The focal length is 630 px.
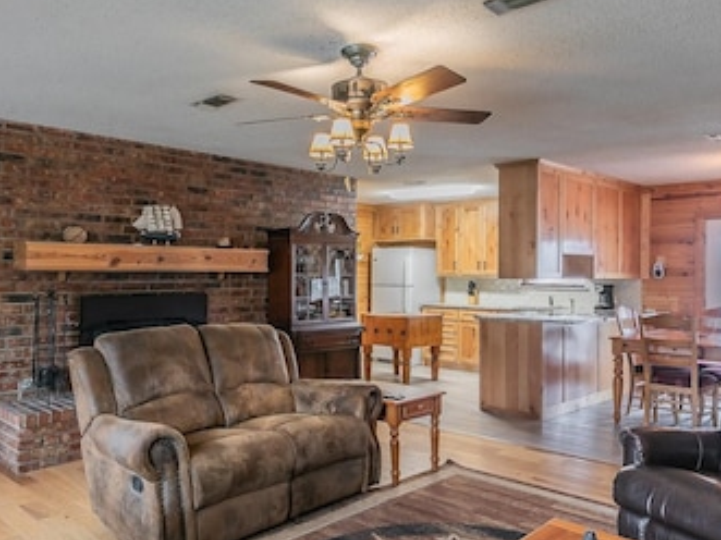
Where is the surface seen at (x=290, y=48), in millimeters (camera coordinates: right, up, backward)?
(-323, 993, -2834)

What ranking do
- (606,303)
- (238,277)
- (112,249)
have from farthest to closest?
1. (606,303)
2. (238,277)
3. (112,249)

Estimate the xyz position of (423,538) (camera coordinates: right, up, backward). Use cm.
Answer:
(29, -130, -308)

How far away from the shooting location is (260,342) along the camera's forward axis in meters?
3.90

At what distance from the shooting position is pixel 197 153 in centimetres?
537

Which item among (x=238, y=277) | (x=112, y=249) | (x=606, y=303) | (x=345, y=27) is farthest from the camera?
(x=606, y=303)

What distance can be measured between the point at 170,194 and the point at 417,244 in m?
4.45

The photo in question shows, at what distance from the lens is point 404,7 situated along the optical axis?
243 cm

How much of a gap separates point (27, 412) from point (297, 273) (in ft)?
8.81

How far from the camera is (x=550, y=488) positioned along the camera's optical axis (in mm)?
3842

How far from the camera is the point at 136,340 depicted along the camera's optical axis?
3342 millimetres

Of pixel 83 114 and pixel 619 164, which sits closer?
pixel 83 114

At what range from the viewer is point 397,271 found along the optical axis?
8609 mm

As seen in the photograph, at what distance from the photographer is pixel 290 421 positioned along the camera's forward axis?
11.4 feet

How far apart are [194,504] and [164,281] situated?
2739 mm

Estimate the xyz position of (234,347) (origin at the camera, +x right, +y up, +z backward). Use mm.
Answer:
(-770, -466, -3749)

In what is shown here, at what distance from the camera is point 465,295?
8.80m

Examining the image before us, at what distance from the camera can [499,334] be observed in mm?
5992

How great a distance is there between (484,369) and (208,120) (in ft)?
11.3

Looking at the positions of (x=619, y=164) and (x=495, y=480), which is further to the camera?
(x=619, y=164)

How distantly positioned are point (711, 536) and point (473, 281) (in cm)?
620

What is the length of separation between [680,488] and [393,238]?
6.63 meters

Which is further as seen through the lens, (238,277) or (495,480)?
(238,277)
